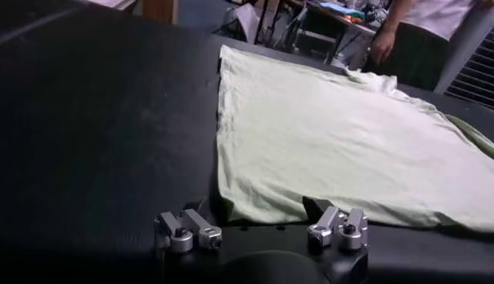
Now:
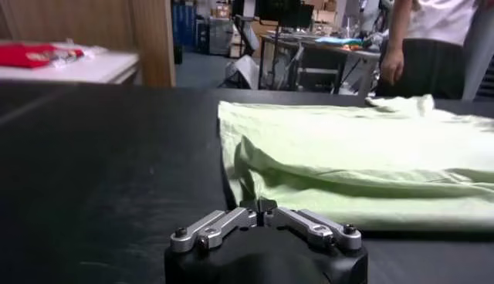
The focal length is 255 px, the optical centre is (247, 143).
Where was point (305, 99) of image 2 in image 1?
[294, 59]
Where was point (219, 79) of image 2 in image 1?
[217, 24]
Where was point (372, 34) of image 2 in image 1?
[377, 9]
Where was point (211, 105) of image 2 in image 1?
[213, 47]
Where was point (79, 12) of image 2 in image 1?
out of view
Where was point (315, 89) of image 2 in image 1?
[310, 55]
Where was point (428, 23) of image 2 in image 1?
[424, 12]
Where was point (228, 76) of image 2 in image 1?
[226, 22]
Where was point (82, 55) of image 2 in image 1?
out of view
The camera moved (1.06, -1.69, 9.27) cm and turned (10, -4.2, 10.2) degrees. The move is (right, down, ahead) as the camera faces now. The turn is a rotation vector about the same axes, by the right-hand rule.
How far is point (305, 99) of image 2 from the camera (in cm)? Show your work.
In image 1: (294, 59)
Lens distortion: small
Without the rotation = (294, 59) rotated by (-10, 4.2, -10.2) degrees = (300, 97)
Parallax in x = 300 - 305 = -5 px, too small to triangulate
Depth ≈ 57.4 cm
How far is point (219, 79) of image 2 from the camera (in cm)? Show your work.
In image 1: (217, 24)
Lens distortion: small
Without the rotation = (217, 24) rotated by (-10, 4.2, -10.2) degrees = (222, 80)
Parallax in x = 222 - 219 = 3 px, too small to triangulate
Depth ≈ 407.6 cm
